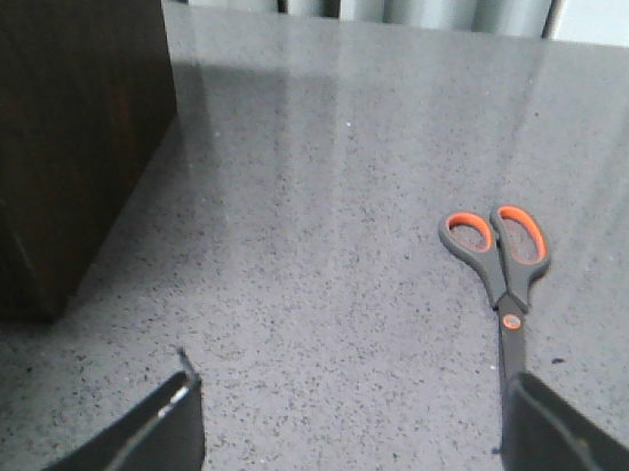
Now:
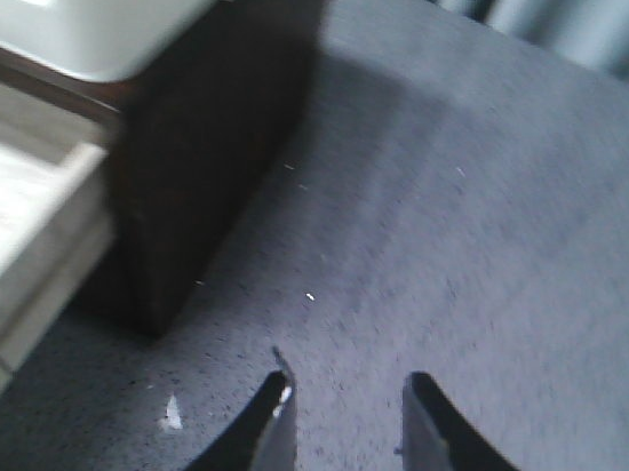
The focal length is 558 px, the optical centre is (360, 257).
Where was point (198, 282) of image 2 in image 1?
[91, 265]
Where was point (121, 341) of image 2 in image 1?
[9, 335]
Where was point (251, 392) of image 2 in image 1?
[171, 347]
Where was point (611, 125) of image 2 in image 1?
[477, 64]
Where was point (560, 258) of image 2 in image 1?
[465, 167]
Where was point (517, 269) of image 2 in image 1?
[426, 184]
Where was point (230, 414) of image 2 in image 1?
[151, 372]
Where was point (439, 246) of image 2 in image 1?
[344, 183]
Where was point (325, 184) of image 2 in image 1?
[213, 159]
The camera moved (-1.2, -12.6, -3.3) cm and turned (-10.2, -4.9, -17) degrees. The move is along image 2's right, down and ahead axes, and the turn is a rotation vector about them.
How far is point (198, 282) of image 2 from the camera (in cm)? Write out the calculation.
In image 1: (91, 265)
Lens distortion: small
With the camera's turn undone = (91, 265) rotated by (10.2, 4.9, 17) degrees = (165, 96)
Disparity in y = 96 - 282 = -186 px
Pixels from centre = 96 - 257 = -161 px
Depth = (focal length · move down - pixels from centre · move ahead) / disparity = (558 · (-12.6) - (-161) · (-3.3)) / (-186) = (-7030.8 - 531.3) / (-186) = -7562.1 / (-186) = 40.7 cm
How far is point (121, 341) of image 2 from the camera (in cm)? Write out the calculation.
In image 1: (9, 335)
Lens distortion: small
With the camera's turn undone = (9, 335) rotated by (10.2, 4.9, 17) degrees = (77, 141)
Disparity in y = 141 - 341 = -200 px
Pixels from centre = 141 - 257 = -116 px
Depth = (focal length · move down - pixels from centre · move ahead) / disparity = (558 · (-12.6) - (-116) · (-3.3)) / (-200) = (-7030.8 - 382.8) / (-200) = -7413.6 / (-200) = 37.1 cm
